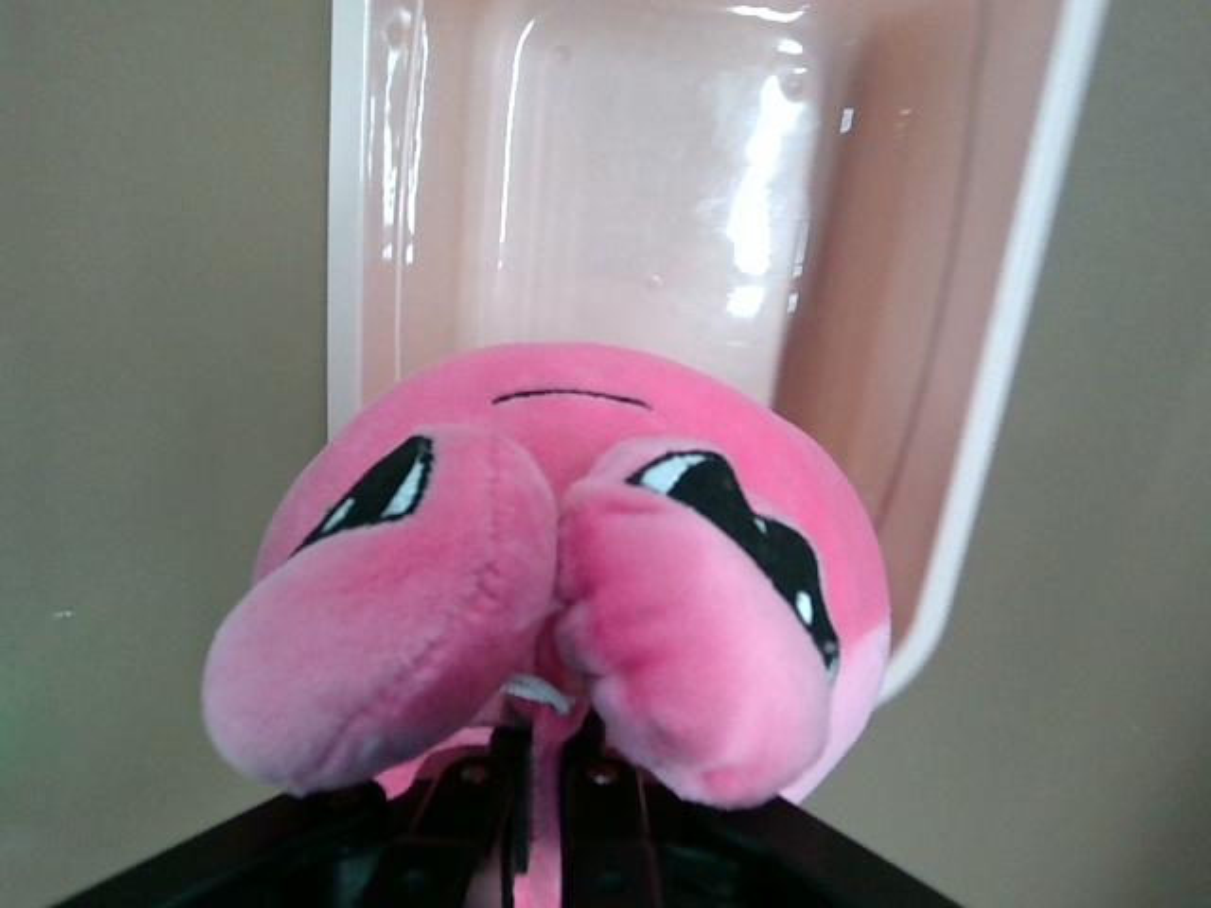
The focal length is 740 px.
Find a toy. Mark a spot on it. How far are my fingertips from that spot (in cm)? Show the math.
Where the fingertips would meet: pixel (562, 723), depth ≈ 16.4 cm
Toy: pixel (549, 534), depth ≈ 11.1 cm
Forward = object depth − fingertip depth = 11.1 − 16.4 = -5.3 cm
Right of the fingertips ≈ 0.2 cm
Down from the fingertips ≈ -4.8 cm
Distance = √(forward² + right² + down²) = √((-5.3)² + 0.2² + (-4.8)²) = 7.2 cm
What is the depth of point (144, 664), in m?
0.44
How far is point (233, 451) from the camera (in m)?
0.41
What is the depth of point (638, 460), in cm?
12.5
